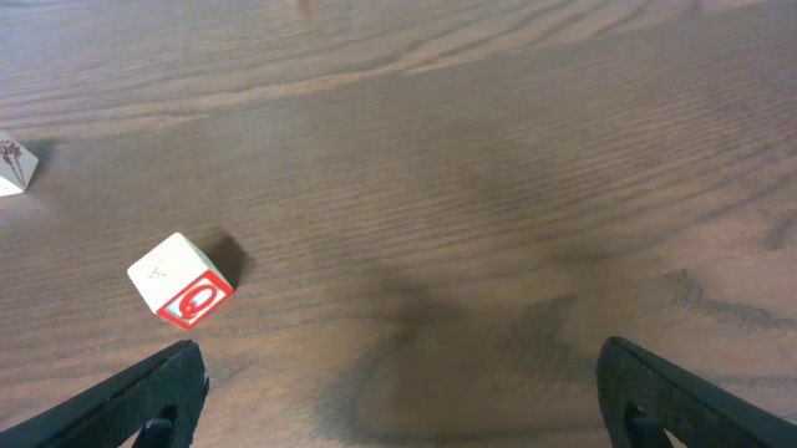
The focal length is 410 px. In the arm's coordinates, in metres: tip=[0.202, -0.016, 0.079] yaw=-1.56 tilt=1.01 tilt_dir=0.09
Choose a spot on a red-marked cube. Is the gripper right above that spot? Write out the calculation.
Red-marked cube: pixel (181, 280)
Spot straight below the gripper: (419, 421)
Gap right in the image ≈ -0.109 m
Gap up in the image ≈ 0.056 m
Image right, in the arm's axes = (cos(yaw), sin(yaw)) = (cos(-1.56), sin(-1.56)) = (0.011, -1.000)
Image up, in the arm's axes = (-sin(yaw), cos(yaw)) = (1.000, 0.011)
Move = gap right × image right + gap up × image up = -0.109 × (0.011, -1.000) + 0.056 × (1.000, 0.011) = (0.055, 0.110) m
Target = tip + move = (0.202, -0.016) + (0.055, 0.110) = (0.257, 0.094) m
Length of the move = √(0.055² + 0.110²) = 0.123 m
Lined up (within 0.02 m)? 0.123 ≥ 0.02, so no
